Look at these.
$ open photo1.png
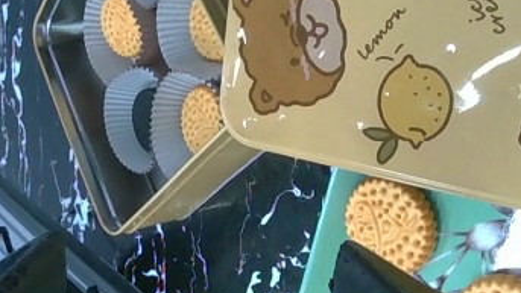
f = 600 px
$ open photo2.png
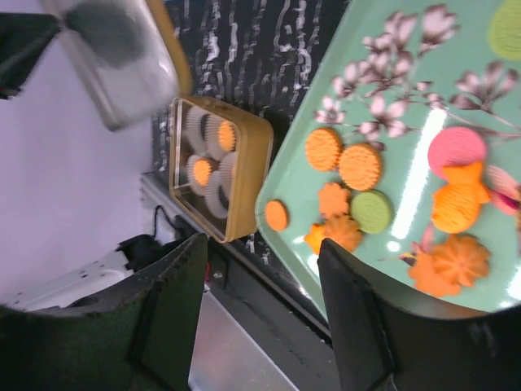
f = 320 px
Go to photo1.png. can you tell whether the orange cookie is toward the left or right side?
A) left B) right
B)
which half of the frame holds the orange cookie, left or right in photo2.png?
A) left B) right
B)
